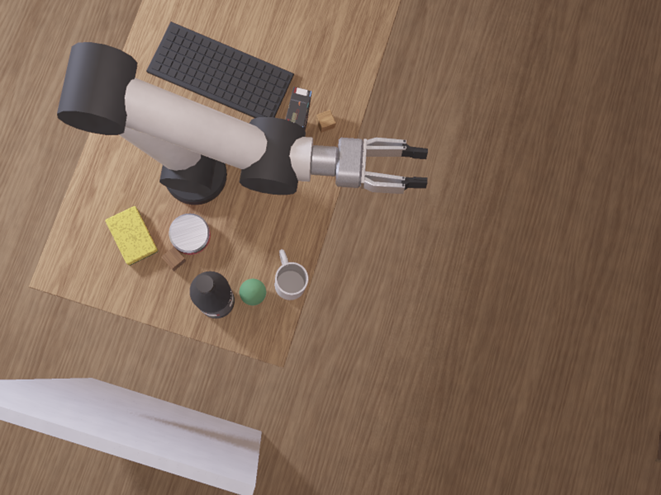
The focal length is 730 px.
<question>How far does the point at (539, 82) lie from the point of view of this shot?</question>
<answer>~2.69 m</answer>
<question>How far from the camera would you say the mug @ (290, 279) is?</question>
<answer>~1.57 m</answer>
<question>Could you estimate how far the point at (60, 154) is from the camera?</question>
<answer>~2.49 m</answer>
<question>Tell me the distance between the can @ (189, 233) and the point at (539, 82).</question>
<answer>~1.67 m</answer>
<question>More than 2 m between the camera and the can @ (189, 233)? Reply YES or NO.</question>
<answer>NO</answer>
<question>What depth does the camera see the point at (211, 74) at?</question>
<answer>~1.62 m</answer>
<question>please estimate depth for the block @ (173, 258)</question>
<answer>~1.52 m</answer>
